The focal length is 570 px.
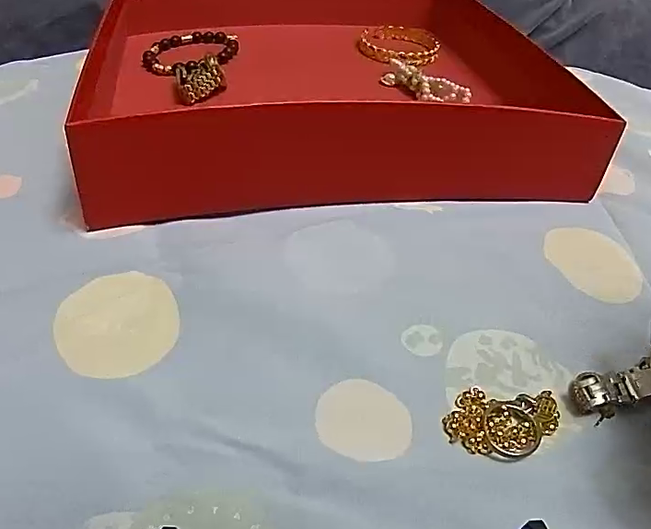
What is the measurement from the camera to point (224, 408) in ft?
0.54

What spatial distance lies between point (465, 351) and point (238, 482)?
89mm

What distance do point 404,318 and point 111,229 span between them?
12.1 cm

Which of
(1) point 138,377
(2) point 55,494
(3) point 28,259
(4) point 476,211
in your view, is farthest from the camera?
(4) point 476,211

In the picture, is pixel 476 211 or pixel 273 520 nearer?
pixel 273 520

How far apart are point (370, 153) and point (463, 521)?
14.4 cm

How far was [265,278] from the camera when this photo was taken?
8.15 inches

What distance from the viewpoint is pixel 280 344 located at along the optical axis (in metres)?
0.18

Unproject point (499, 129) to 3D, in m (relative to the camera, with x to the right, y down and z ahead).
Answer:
(0.071, -0.059, 0.229)

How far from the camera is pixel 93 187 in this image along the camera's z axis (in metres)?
0.21

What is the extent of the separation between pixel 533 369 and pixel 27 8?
0.85 m

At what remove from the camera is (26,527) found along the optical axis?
0.13 metres

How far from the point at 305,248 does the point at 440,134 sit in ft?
0.24

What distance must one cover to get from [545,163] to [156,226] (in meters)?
0.17

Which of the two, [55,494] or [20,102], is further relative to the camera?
[20,102]

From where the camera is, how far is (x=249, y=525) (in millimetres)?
138

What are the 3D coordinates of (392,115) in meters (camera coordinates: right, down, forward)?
(0.025, -0.058, 0.216)

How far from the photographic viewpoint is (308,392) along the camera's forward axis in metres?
0.17

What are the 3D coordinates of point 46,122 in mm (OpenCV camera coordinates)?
(-155, -87, 289)

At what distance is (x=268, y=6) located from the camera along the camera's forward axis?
0.40m

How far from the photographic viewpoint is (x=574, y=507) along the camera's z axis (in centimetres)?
14.8

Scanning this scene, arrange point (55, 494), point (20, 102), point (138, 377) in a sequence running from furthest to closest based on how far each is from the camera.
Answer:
point (20, 102) → point (138, 377) → point (55, 494)

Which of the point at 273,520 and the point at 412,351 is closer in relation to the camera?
the point at 273,520
